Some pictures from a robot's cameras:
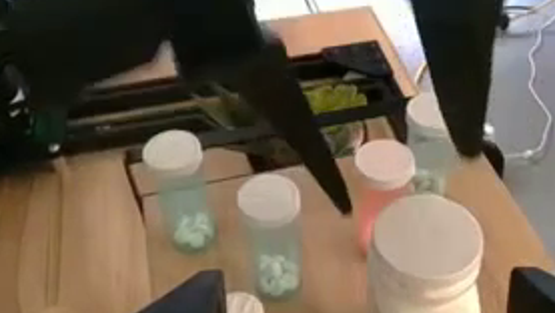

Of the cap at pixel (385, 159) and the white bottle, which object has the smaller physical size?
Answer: the cap
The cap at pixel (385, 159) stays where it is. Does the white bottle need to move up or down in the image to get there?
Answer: up
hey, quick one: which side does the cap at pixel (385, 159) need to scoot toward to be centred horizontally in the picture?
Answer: left
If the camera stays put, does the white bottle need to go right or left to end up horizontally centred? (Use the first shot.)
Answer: left
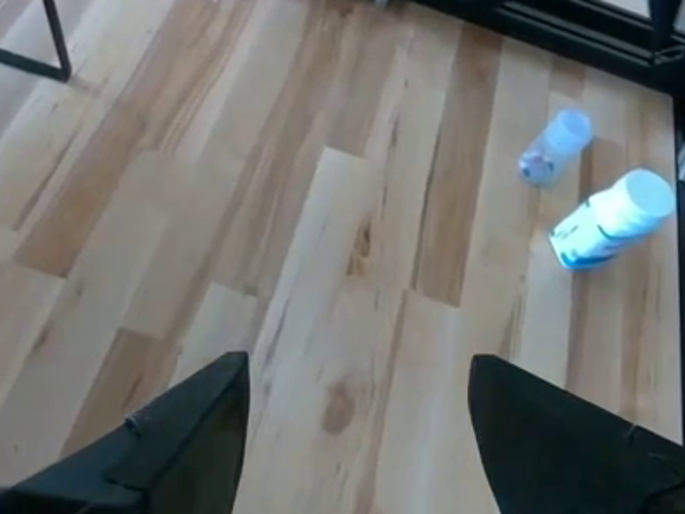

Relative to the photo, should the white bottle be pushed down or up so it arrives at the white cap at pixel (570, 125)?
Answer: up
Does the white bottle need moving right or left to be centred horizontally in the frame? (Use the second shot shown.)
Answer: left
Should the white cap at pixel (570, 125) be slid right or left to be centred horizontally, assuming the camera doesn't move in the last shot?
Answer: left
